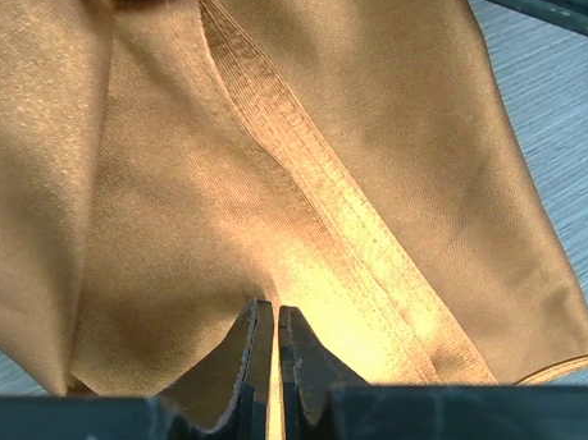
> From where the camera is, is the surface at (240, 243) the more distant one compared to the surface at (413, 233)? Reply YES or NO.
NO
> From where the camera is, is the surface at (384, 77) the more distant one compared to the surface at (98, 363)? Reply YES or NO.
YES
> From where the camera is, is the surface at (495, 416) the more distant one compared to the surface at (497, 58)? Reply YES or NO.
NO
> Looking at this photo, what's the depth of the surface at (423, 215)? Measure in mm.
Maybe 184 mm.
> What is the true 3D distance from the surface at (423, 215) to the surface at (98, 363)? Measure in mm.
roughly 119 mm
